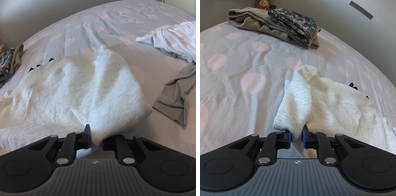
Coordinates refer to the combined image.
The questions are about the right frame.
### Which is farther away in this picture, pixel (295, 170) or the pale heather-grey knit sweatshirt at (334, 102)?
The pale heather-grey knit sweatshirt at (334, 102)

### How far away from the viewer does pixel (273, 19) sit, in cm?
39 centimeters

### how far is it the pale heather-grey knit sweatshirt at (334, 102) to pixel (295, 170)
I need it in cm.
26 centimeters

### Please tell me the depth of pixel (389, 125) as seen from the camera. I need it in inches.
18 inches

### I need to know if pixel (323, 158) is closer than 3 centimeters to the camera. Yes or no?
No

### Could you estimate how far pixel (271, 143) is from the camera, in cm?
8 centimeters

